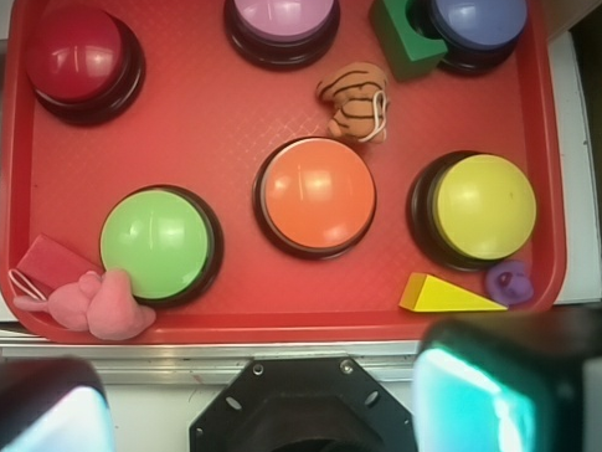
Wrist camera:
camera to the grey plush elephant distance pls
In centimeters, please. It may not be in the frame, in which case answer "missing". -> missing
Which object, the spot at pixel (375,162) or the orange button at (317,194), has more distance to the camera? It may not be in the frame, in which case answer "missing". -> the spot at pixel (375,162)
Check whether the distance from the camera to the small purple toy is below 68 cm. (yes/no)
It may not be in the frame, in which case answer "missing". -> yes
